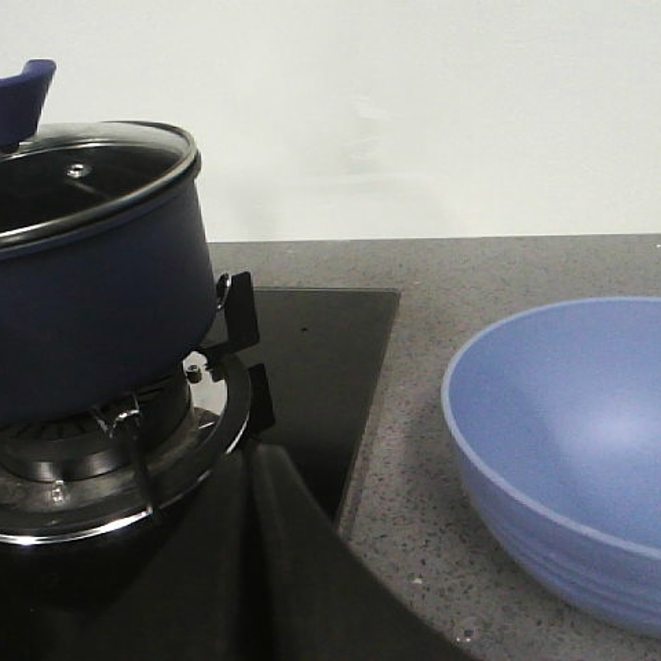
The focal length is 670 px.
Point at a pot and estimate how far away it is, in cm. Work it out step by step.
Position in the image: (32, 267)
Edge pixels: (13, 77), (13, 420)
Apparent size = 420 − 77 = 343 px
Real size ≈ 14.2 cm
Distance from the camera = focal length × real size / apparent size = 670 × 14.2 / 343 = 27.7 cm
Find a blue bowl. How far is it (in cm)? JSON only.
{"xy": [568, 398], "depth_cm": 30.1}
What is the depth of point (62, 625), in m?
0.27
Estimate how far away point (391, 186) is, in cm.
56.3
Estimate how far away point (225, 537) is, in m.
0.08
